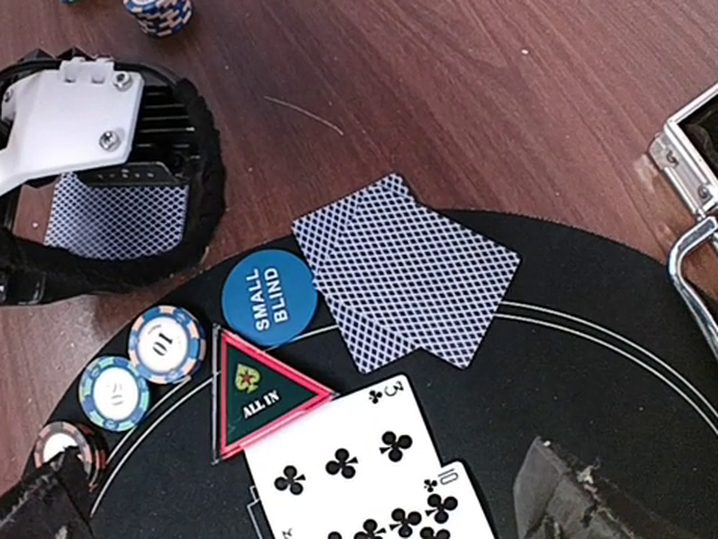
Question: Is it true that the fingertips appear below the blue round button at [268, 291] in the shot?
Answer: Yes.

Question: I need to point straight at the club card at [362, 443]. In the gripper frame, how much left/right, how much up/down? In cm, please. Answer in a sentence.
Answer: The sideways and vertical offset from the gripper's axis to the club card at [362, 443] is 2.6 cm to the right and 9.7 cm down.

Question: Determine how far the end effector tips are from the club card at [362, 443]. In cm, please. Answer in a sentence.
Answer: Distance from the claw tips to the club card at [362, 443] is estimated at 13.8 cm.

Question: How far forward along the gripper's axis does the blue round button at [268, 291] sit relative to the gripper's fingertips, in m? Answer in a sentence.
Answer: In the gripper's forward direction, the gap from the tips to the blue round button at [268, 291] measures 0.152 m.

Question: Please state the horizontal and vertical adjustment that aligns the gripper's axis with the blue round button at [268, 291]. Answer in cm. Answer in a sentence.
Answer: To line the gripper up with the blue round button at [268, 291] in its own frame, it should move 1.8 cm to the left and 4.9 cm down.

